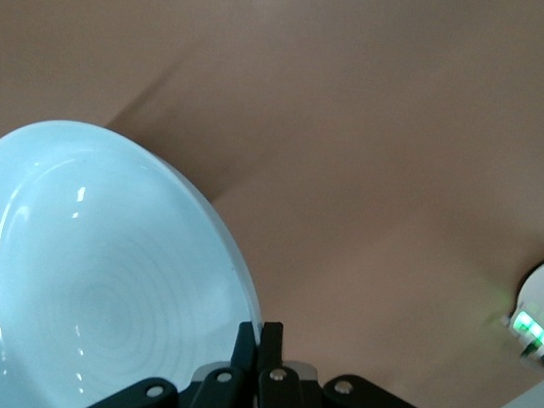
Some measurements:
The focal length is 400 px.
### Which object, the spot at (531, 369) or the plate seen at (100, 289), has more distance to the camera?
spot at (531, 369)

